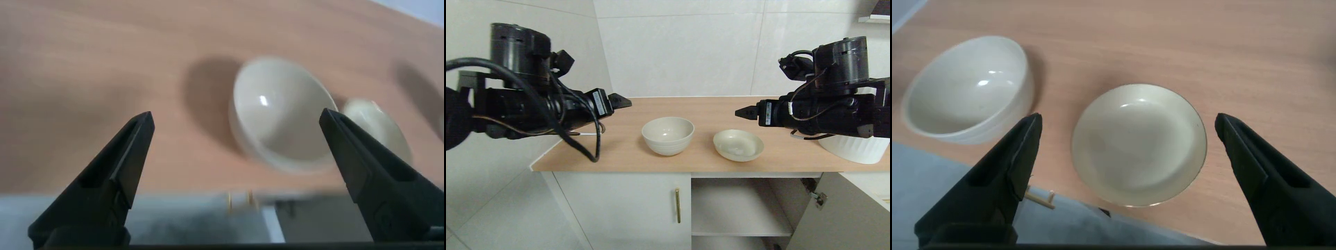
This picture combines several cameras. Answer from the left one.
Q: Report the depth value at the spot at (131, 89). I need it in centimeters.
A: Its depth is about 27.1 centimeters.
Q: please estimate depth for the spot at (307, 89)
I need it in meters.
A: The depth is 0.301 meters.
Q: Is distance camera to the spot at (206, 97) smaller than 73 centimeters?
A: yes
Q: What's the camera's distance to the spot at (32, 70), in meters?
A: It's 0.233 meters away.
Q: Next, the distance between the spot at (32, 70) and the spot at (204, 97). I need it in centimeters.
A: The distance is about 18.8 centimeters.
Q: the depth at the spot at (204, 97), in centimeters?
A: Somewhere near 30.3 centimeters.
